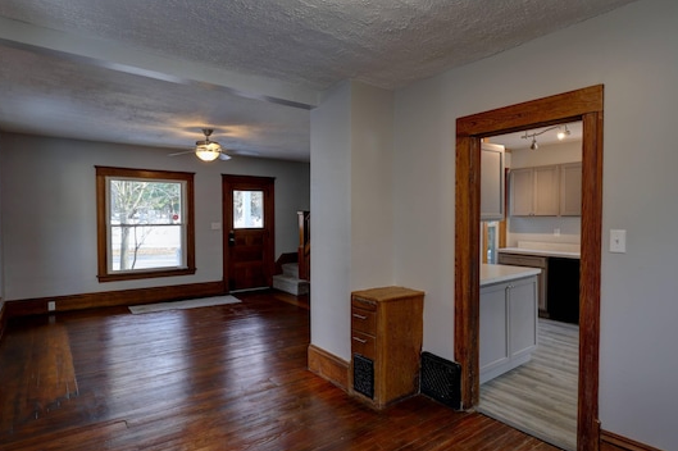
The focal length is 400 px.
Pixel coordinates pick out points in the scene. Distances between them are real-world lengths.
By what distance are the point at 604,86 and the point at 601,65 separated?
0.38 feet

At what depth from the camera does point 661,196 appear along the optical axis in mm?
1938

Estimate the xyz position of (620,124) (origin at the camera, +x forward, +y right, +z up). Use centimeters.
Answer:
(208, 150, 53)

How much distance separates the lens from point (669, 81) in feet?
6.27

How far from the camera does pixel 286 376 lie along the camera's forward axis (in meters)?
3.55

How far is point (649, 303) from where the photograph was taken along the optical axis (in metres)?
1.99

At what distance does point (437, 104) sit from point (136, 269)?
563 cm

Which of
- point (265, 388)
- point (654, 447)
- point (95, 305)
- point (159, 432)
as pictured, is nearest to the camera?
point (654, 447)

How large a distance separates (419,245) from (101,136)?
16.3ft

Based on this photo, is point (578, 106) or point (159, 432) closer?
point (578, 106)

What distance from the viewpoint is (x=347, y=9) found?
2.10 meters

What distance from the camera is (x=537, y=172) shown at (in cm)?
599

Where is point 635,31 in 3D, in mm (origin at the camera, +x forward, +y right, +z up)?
(2021, 1525, 999)

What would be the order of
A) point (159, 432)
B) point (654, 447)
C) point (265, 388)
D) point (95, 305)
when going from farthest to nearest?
point (95, 305), point (265, 388), point (159, 432), point (654, 447)

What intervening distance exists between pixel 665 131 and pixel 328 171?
89.2 inches

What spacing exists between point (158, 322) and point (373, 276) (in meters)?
3.53

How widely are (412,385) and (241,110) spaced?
3.20 metres

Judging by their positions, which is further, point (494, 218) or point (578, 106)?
point (494, 218)

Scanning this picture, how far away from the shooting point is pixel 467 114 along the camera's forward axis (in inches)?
113

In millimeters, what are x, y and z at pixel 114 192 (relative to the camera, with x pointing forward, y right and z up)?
(6470, -3557, 517)

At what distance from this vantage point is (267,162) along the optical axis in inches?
311

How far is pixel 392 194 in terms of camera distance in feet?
11.3
